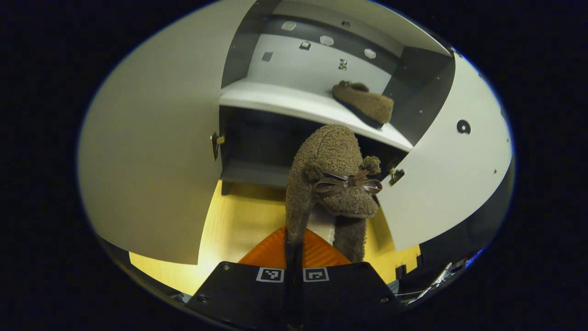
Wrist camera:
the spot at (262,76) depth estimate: 41.7 centimetres
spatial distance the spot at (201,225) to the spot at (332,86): 60.3 centimetres
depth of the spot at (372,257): 34.6 centimetres
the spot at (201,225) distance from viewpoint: 20.6 centimetres
